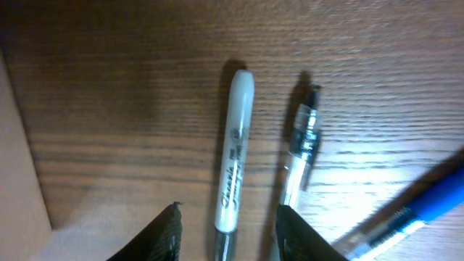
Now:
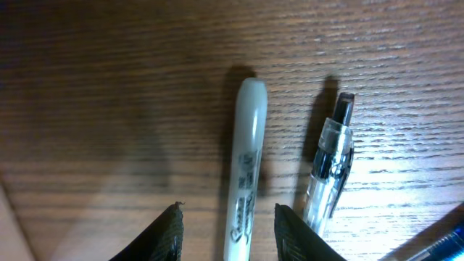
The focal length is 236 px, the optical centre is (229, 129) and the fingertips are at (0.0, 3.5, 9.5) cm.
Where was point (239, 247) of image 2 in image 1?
[228, 213]
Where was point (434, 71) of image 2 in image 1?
[384, 71]
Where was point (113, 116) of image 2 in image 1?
[131, 97]
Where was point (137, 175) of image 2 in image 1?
[146, 149]
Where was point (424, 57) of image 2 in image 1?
[376, 60]
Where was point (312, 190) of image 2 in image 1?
[290, 165]
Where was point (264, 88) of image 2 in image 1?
[253, 78]
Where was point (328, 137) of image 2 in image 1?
[301, 119]
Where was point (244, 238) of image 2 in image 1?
[232, 204]
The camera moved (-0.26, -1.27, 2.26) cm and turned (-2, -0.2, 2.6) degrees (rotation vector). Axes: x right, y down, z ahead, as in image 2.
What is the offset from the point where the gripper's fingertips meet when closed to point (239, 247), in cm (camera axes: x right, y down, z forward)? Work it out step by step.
Same point in image 1: (228, 213)
Lens distortion: small
Without the rotation = (228, 213) rotated by (2, 0.2, -2.6) degrees = (232, 204)
Shift in y = 204 - 247 = -43 px
Pixels from centre = 204 - 129 = 75 px
Depth = (focal length * move down - pixels from centre * move ahead) / shift = (236 * (-1.27) - 75 * 2.26) / (-43) = (-299.72 - 169.5) / (-43) = -469.22 / (-43) = 10.9 cm
Right of the camera = (x - centre x) * depth / focal length = (239 - 229) * 10.9 / 236 = 0.5 cm
Down from the camera = (y - centre y) * depth / focal length = (247 - 129) * 10.9 / 236 = 5.5 cm
Offset = (right, down, depth) - fingertips = (0.5, 5.5, 10.9) - (0.0, 3.5, 9.5) = (0.5, 2.0, 1.4) cm
Between the fingers? no
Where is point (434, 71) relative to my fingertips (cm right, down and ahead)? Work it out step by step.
Same point in image 1: (384, 71)
Lens distortion: small
Without the rotation = (384, 71) rotated by (2, 0.2, -2.6) degrees = (384, 55)
Shift in x = 384 - 434 = -50 px
Pixels from centre = 384 - 229 = 155 px
Depth = (focal length * move right - pixels from centre * move ahead) / shift = (236 * (-0.26) - 155 * 2.26) / (-50) = (-61.36 - 350.3) / (-50) = -411.66 / (-50) = 8.2 cm
Right of the camera = (x - centre x) * depth / focal length = (434 - 229) * 8.2 / 236 = 7.1 cm
Down from the camera = (y - centre y) * depth / focal length = (71 - 129) * 8.2 / 236 = -2.0 cm
Offset = (right, down, depth) - fingertips = (7.1, -2.0, 8.2) - (0.0, 3.5, 9.5) = (7.1, -5.5, -1.3) cm
Between the fingers? no
